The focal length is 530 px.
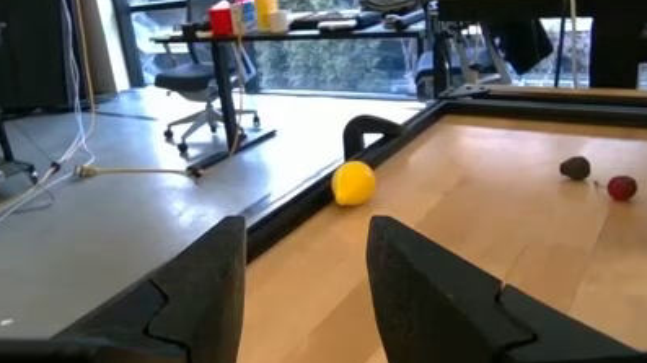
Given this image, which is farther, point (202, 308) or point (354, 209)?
point (354, 209)

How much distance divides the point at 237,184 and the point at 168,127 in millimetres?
954

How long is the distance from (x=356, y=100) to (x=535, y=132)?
286.8cm

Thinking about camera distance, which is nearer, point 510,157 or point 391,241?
point 391,241

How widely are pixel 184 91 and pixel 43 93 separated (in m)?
1.53

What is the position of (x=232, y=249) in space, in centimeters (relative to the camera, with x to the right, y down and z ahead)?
(-1.5, 1.1, 8.7)

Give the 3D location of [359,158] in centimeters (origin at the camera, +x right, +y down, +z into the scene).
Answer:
(4.0, -2.7, 63.3)

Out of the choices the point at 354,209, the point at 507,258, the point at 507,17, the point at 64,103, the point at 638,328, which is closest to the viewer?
the point at 638,328

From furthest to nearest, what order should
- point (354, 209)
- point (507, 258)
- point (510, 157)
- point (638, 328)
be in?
point (510, 157) → point (354, 209) → point (507, 258) → point (638, 328)

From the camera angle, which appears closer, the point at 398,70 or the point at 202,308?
the point at 202,308

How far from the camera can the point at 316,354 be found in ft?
1.13

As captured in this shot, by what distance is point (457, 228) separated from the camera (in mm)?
482

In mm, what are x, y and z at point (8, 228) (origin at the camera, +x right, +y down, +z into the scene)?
(-1368, 210, 2161)

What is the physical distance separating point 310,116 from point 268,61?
0.69 meters

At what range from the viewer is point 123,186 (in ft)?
8.22

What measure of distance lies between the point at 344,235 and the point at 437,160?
0.648ft

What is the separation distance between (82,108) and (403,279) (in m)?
4.10

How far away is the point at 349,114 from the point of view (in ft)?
10.58

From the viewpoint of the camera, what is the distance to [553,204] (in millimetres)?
513

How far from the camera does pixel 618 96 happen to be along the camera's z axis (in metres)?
0.74

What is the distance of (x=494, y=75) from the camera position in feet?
7.89

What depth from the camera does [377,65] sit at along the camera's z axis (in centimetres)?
345.7

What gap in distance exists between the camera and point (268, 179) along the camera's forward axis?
95.91 inches
